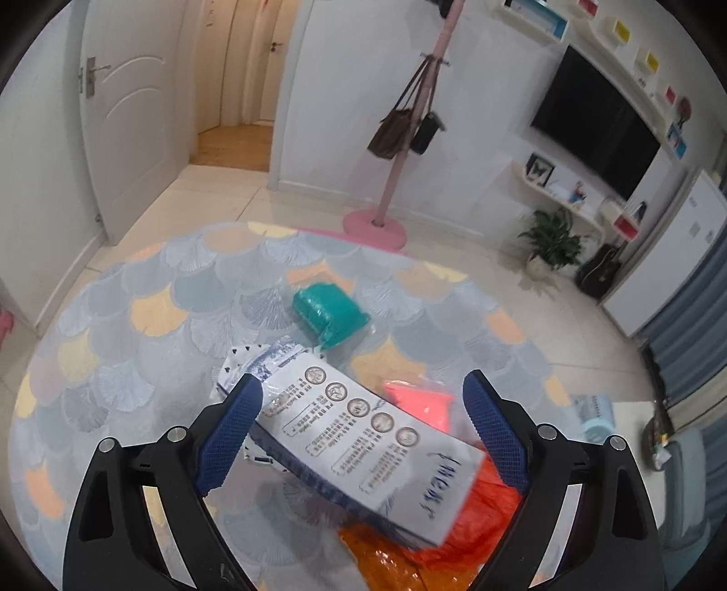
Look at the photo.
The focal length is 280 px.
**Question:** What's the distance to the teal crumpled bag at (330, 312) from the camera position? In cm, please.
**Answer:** 19.7 cm

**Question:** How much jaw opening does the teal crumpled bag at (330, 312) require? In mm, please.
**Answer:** 37 mm

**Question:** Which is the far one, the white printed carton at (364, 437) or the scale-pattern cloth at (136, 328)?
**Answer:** The scale-pattern cloth

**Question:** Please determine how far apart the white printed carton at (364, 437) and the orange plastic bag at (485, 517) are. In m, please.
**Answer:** 0.091 m

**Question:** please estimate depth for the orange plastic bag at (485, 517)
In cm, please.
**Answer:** 11.0 cm

